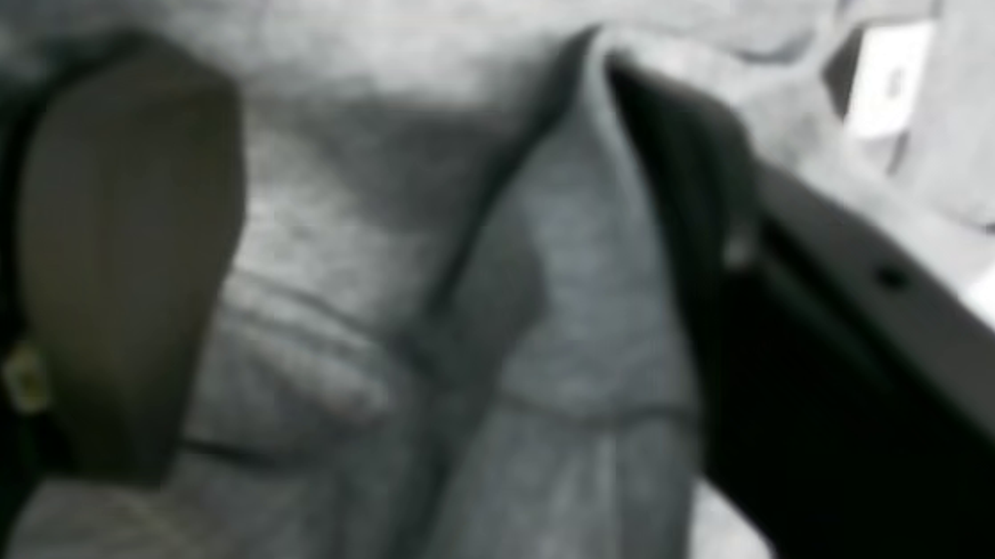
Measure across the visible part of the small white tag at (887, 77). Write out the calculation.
Real size ~ 1.4 cm
Opposite edges: (873, 137), (899, 26)
Size in the image = sqrt((899 - 873)**2 + (137 - 26)**2) = 114 px
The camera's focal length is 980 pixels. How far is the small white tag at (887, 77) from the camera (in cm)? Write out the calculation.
Distance from the camera = focal length * real size / size in the image = 980 * 1.4 / 114 = 12.0 cm
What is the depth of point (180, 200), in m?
0.093
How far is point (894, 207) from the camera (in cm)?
13.0
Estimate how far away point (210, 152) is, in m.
0.097
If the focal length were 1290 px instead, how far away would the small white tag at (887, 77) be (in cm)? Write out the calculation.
Distance from the camera = focal length * real size / size in the image = 1290 * 1.4 / 114 = 15.8 cm
